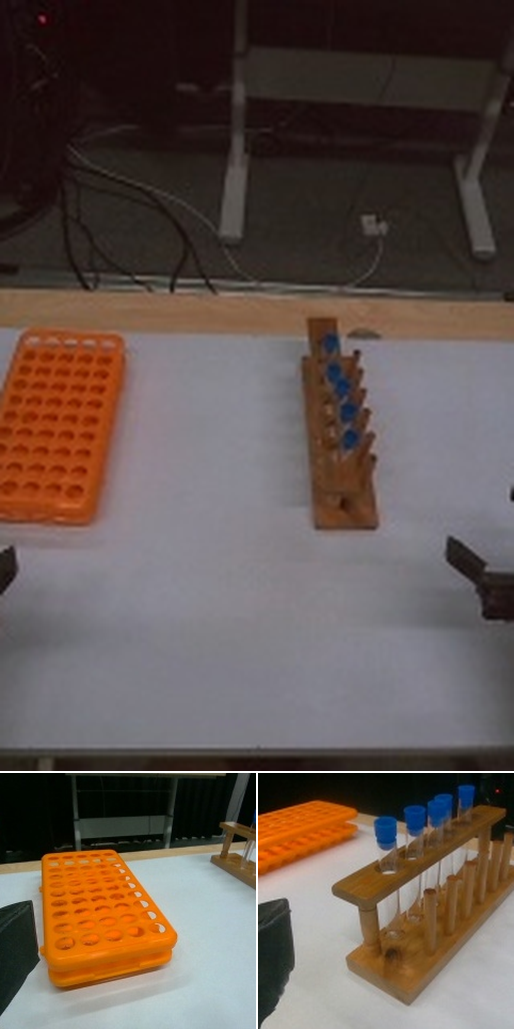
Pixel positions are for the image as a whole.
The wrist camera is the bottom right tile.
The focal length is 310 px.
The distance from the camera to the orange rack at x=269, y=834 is 451 mm.
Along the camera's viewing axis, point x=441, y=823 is 262 mm out.
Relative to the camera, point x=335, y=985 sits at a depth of 258 mm.
